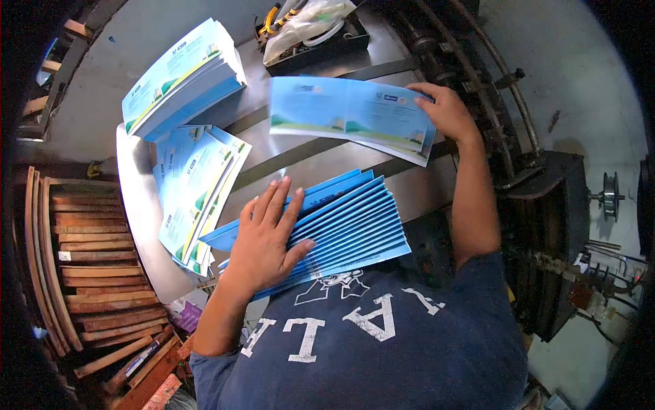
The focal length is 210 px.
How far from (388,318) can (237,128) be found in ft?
1.485

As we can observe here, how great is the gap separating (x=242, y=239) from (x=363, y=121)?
29.0 centimetres

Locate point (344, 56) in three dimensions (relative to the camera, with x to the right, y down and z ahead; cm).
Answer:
(2.5, -33.0, 37.7)

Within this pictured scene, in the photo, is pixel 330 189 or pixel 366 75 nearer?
pixel 330 189

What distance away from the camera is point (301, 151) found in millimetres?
405

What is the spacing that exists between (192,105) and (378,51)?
1.470ft

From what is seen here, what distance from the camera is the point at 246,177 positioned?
1.365ft

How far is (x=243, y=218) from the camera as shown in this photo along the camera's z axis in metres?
0.298

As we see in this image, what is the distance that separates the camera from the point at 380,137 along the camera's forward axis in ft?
1.250

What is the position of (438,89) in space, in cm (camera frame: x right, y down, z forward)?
(16.7, -18.5, 26.3)

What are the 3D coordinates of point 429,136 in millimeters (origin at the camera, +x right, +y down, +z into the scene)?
(190, -137, 366)

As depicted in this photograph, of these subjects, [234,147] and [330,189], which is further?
[234,147]

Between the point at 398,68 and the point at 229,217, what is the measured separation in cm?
50.4

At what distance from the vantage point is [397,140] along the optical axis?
0.376 m

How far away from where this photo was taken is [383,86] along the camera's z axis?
12.65 inches

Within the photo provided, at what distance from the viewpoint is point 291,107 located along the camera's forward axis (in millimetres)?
369

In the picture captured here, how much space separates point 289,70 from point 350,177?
0.274 m

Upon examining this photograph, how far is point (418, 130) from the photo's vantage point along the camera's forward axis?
35.5 cm

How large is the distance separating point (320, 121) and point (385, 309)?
33.3 centimetres

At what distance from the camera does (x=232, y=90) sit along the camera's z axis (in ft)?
1.234
